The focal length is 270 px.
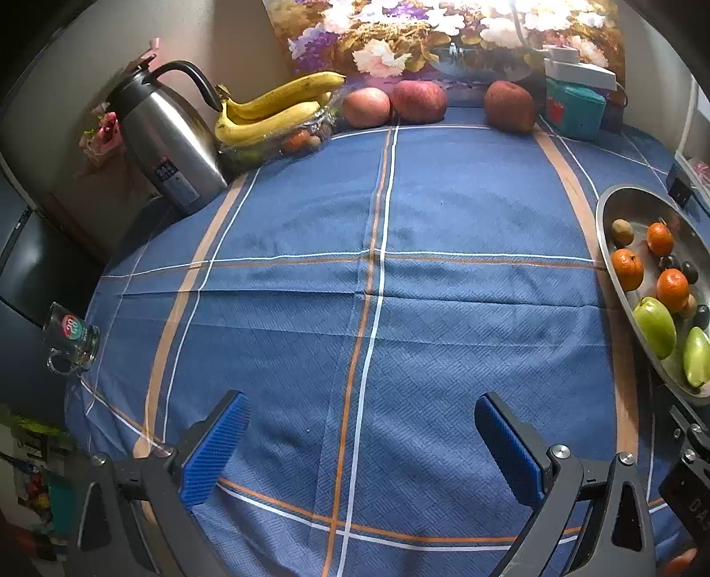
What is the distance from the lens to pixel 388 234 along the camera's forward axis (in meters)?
0.231

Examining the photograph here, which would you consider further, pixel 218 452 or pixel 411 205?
pixel 411 205

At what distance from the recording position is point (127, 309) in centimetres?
30.7

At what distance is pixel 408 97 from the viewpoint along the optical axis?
278 millimetres

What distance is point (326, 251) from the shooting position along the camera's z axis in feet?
0.790

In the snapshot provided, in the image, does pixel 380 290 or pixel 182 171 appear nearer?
pixel 380 290

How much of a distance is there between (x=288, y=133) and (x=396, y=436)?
0.373 m

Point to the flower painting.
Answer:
(443, 35)

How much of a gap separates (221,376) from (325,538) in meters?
0.157

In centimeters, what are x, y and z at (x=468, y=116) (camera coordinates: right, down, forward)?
(16.1, -28.8, 30.0)

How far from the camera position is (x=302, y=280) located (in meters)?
0.233

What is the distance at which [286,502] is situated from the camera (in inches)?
6.03

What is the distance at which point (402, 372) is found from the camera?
0.179 metres

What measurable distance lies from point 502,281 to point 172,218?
1.646 ft

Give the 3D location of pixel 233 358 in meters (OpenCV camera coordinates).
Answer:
(-0.110, 0.040, 0.217)

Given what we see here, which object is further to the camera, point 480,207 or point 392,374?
point 480,207

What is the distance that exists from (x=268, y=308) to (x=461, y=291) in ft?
0.526

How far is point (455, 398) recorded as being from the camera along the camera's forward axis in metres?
0.162
